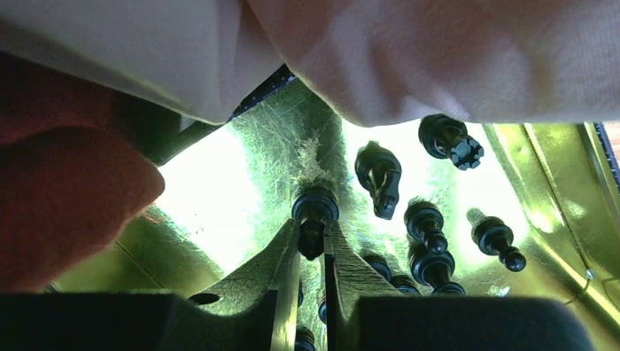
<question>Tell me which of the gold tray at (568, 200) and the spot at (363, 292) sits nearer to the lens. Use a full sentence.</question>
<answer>In the comparison between the gold tray at (568, 200) and the spot at (363, 292), the closer to the camera is the spot at (363, 292).</answer>
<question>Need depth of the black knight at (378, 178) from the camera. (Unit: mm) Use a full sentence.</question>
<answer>The range from the camera to the black knight at (378, 178) is 143 mm.</answer>
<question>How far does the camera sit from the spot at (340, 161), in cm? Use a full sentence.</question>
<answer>Measured from the camera, the spot at (340, 161) is 15.5 cm away.</answer>
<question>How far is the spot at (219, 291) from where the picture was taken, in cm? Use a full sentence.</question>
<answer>The spot at (219, 291) lies at roughly 8.0 cm from the camera.</answer>
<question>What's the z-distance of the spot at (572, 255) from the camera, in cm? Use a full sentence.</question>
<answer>The camera sees the spot at (572, 255) at a depth of 17.1 cm.</answer>
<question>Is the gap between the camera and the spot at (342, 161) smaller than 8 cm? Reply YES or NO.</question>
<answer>NO.</answer>
